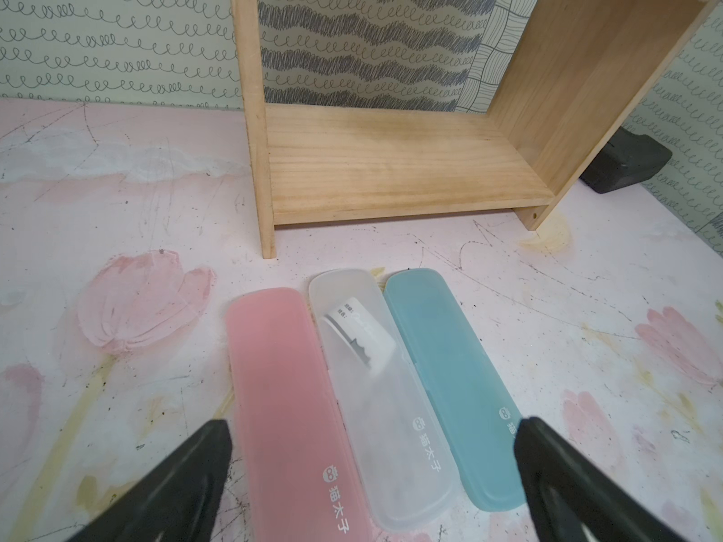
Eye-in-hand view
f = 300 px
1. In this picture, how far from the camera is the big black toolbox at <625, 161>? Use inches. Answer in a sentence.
The camera is 20.2 inches from the big black toolbox at <625, 161>.
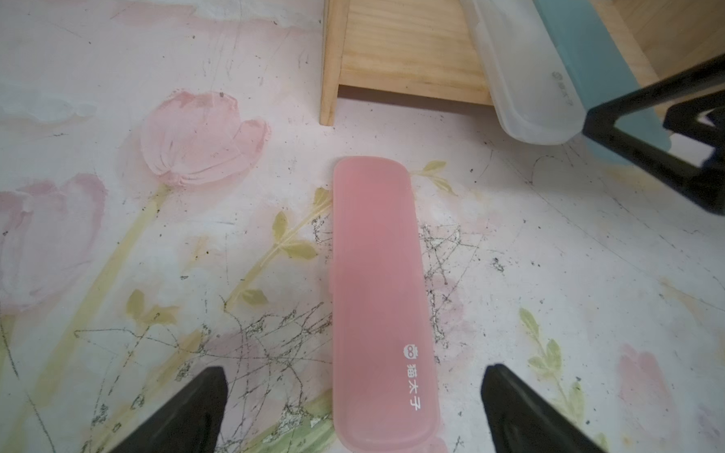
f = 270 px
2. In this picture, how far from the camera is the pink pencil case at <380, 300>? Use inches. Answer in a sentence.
The camera is 8.4 inches from the pink pencil case at <380, 300>.
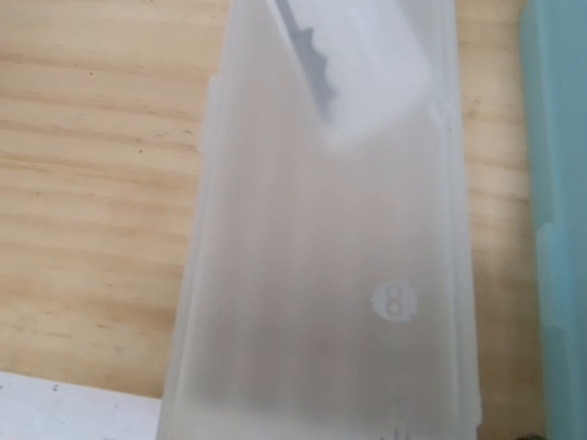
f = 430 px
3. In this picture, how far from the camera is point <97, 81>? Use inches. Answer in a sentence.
The camera is 6.4 inches from point <97, 81>.
